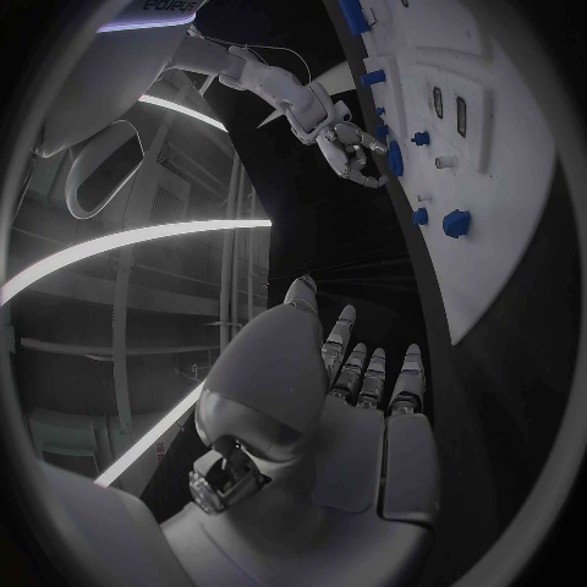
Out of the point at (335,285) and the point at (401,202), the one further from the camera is the point at (335,285).
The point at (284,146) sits 124 cm from the camera.
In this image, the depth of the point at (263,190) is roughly 154 cm.
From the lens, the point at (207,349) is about 214 cm away.
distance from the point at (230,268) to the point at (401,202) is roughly 228 cm
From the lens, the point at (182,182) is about 206 cm away.
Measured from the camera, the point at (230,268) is 225 cm away.
